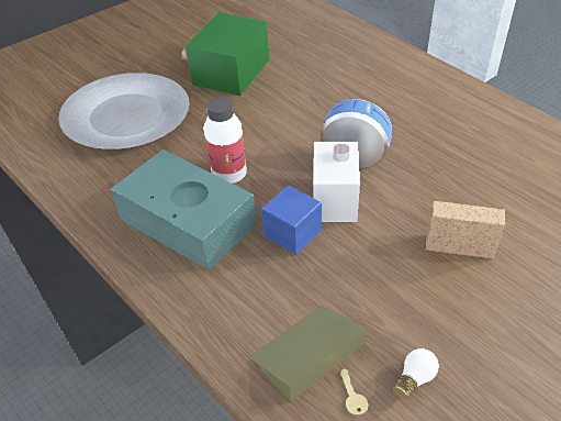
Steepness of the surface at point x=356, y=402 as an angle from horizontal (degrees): 1
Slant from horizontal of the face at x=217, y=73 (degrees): 90
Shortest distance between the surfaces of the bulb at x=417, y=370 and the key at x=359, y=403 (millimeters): 26
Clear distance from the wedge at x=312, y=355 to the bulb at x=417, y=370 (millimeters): 45
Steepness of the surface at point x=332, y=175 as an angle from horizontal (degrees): 0
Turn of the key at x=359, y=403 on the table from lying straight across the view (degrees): 76
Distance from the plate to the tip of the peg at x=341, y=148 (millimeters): 12
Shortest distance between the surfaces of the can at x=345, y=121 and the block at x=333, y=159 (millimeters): 17
